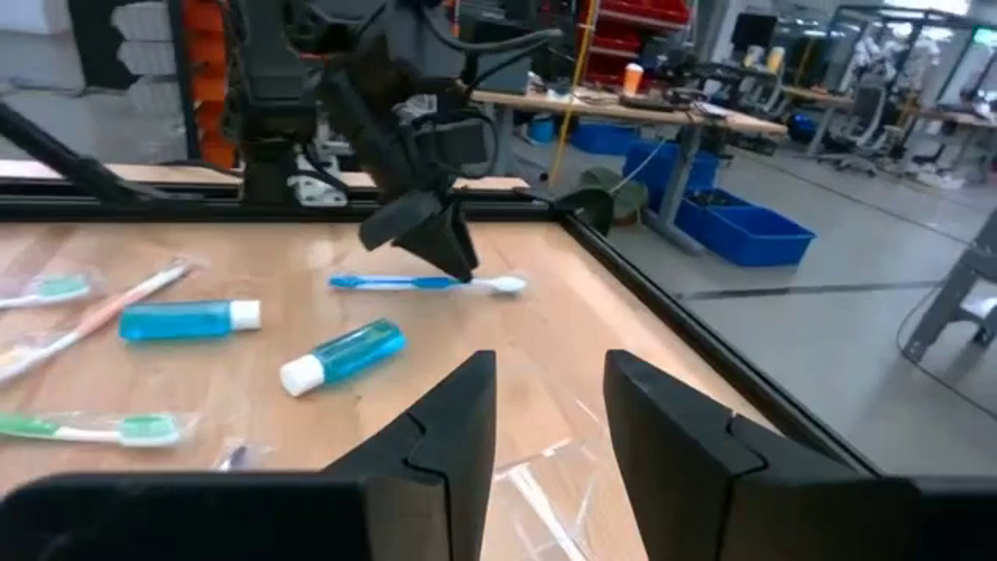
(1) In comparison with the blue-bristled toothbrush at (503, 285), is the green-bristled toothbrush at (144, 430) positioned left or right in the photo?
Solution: left
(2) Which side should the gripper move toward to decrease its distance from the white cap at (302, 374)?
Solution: left
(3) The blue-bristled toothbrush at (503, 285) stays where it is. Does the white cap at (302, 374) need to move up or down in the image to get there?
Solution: up
